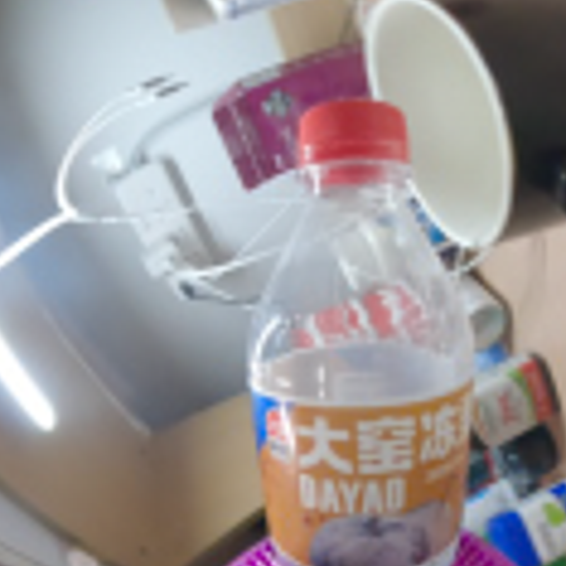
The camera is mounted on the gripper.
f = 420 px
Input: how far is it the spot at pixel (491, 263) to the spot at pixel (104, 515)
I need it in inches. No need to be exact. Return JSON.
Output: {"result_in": 19}
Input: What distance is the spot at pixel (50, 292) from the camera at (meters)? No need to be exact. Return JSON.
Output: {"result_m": 0.61}
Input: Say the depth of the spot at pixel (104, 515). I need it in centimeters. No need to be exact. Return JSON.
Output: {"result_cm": 40}
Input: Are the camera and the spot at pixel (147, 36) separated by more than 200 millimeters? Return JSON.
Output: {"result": true}
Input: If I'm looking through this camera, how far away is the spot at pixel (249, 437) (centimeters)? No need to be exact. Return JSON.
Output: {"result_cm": 54}
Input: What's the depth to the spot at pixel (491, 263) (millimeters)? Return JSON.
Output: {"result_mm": 315}
